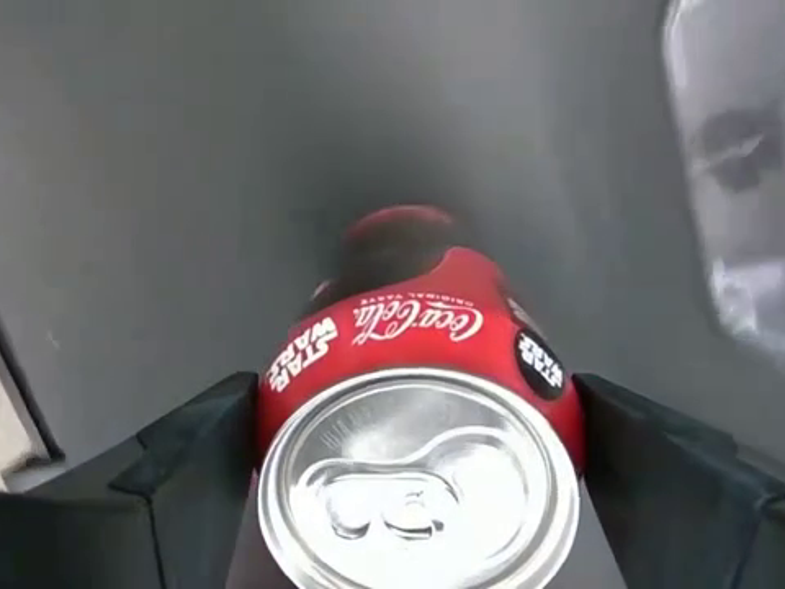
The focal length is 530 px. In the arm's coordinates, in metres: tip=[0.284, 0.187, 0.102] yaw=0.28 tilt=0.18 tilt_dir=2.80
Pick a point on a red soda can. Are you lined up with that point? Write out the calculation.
Red soda can: at (408, 354)
Going straight down, the gripper lands at: (418, 388)
Gap right in the picture: about -0.001 m
Gap up in the picture: about 0.015 m
Picture right, in the arm's axes = (cos(yaw), sin(yaw)) = (cos(0.28), sin(0.28)) = (0.961, 0.276)
Picture up, in the arm's axes = (-sin(yaw), cos(yaw)) = (-0.276, 0.961)
Move = gap right * picture right + gap up * picture up = -0.001 * (0.961, 0.276) + 0.015 * (-0.276, 0.961) = (-0.005, 0.014) m
Goal = tip + move = (0.284, 0.187) + (-0.005, 0.014) = (0.279, 0.201) m
Distance to move = sqrt((-0.005)^2 + 0.014^2) = 0.015 m
Lined up (within 0.02 m)? 0.015 < 0.02, so yes
